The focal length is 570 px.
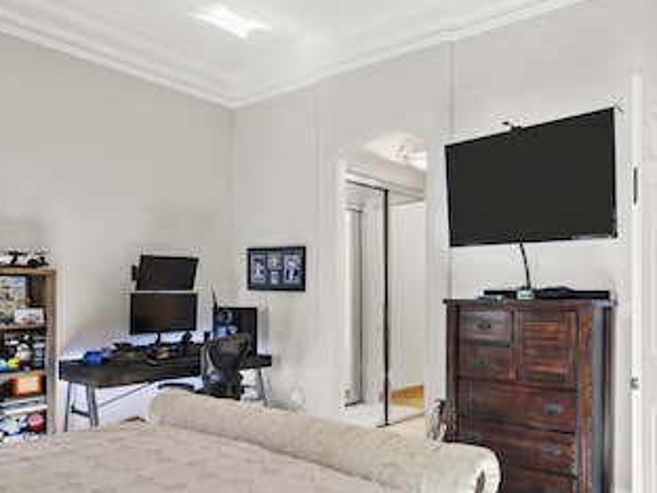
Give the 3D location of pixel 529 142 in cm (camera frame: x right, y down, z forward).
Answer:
(119, -61, 325)

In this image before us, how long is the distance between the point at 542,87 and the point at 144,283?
3.35 metres

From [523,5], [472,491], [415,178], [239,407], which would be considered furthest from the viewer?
[415,178]

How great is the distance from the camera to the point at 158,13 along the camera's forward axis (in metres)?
4.66

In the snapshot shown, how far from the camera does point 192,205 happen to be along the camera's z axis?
548 cm

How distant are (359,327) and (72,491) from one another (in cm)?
471

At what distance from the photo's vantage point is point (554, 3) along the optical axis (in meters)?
3.53

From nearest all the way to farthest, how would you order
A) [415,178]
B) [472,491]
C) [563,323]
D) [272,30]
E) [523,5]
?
1. [472,491]
2. [563,323]
3. [523,5]
4. [272,30]
5. [415,178]

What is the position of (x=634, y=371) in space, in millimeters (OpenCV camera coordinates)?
(1393, 565, 2335)

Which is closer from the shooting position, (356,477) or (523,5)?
(356,477)

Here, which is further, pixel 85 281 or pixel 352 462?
pixel 85 281

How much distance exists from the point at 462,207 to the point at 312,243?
1.68 metres

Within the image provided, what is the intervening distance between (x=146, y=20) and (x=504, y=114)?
2.78 m

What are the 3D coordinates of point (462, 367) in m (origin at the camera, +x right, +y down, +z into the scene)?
(0.81, 0.72, 3.26)

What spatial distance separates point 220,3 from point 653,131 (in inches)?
124

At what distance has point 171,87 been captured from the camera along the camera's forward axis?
544 centimetres

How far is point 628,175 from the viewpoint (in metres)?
3.10

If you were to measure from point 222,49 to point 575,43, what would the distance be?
2.96 meters

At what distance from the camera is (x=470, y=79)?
394 centimetres

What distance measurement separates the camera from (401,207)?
698 centimetres

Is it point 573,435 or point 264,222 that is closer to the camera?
point 573,435

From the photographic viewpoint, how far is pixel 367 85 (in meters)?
4.64

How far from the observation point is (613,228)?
9.25 feet
